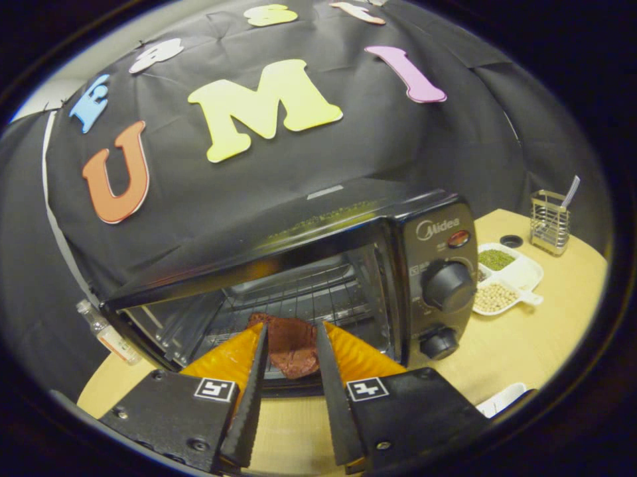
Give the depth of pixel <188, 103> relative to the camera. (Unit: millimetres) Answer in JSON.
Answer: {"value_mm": 371}
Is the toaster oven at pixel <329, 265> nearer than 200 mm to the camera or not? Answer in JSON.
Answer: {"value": false}
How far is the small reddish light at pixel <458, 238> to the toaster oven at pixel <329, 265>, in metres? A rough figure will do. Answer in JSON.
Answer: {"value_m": 0.26}
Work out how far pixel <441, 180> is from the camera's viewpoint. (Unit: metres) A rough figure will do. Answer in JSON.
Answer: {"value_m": 0.49}
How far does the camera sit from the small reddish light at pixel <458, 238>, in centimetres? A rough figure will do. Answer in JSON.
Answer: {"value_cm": 10}
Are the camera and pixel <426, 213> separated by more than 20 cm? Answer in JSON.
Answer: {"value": false}
